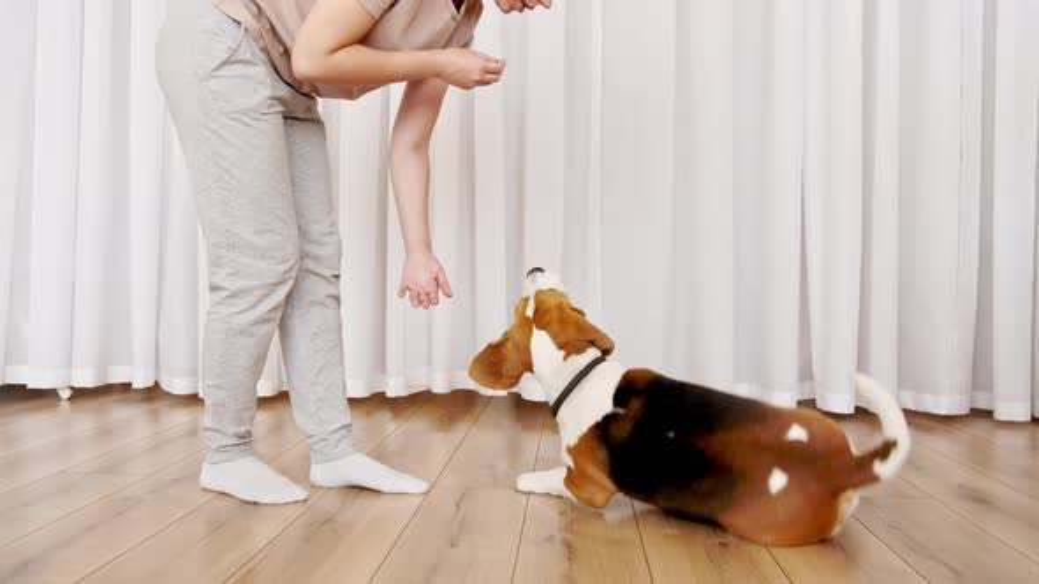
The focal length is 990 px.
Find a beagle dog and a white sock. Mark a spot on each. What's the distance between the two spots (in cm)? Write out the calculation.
Beagle dog: pixel (684, 433), depth ≈ 167.4 cm
White sock: pixel (365, 475), depth ≈ 191.6 cm
Gap in the image plane ≈ 58.9 cm
Depth gap = 191.6 - 167.4 = 24.2 cm
Straight-line distance = √(gap in the image plane² + depth gap²) = √(58.9² + 24.2²) = 63.7 cm
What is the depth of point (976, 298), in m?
2.803
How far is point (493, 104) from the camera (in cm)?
283.7
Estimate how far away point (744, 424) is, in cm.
164.6
